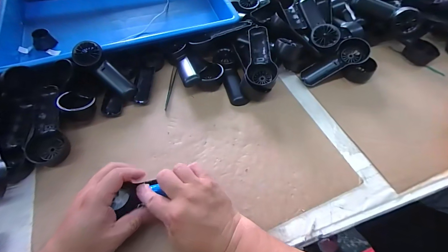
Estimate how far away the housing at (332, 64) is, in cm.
50.6
